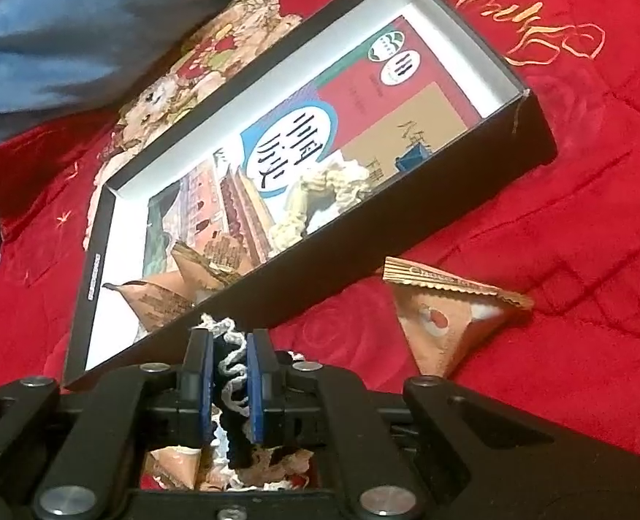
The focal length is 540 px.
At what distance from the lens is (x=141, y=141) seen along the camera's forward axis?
571 millimetres

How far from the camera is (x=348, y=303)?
0.28 meters

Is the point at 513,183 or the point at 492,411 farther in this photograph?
the point at 513,183

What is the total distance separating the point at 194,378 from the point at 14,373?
437 millimetres

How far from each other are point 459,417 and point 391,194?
0.566 feet

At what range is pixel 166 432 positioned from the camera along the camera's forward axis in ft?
0.29

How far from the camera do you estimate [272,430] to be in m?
0.09

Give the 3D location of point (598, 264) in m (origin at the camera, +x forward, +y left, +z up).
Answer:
(0.192, -0.109, -0.004)

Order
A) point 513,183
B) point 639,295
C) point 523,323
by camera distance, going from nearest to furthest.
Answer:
point 639,295, point 523,323, point 513,183

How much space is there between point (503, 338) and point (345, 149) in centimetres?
17.1

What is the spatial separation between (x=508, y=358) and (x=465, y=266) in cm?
4.4

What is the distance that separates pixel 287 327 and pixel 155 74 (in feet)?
1.65

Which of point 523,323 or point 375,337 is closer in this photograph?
point 523,323

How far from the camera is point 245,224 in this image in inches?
14.18

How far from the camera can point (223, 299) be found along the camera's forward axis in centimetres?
27.7

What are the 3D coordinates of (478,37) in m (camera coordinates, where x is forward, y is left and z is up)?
(0.260, -0.086, 0.113)

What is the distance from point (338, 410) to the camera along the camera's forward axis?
0.08m

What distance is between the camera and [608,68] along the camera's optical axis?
0.788 ft

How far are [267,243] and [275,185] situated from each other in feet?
0.16

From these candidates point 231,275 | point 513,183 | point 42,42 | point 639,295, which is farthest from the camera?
point 42,42

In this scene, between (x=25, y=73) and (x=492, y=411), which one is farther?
(x=25, y=73)

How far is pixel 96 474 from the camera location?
0.06 meters

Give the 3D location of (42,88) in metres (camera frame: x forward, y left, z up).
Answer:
(0.598, 0.346, 0.215)
